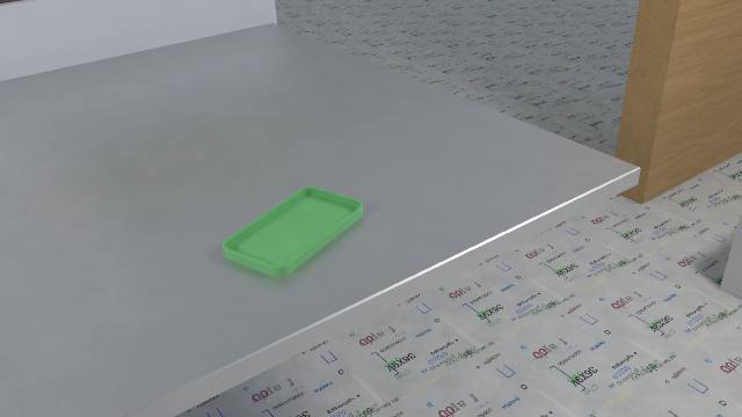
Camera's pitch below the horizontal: 30°
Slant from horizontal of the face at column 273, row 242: 0°
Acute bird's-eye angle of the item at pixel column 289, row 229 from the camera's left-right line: 56°
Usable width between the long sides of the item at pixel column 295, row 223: 94 mm
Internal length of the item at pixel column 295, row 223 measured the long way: 171 mm
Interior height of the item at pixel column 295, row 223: 12 mm
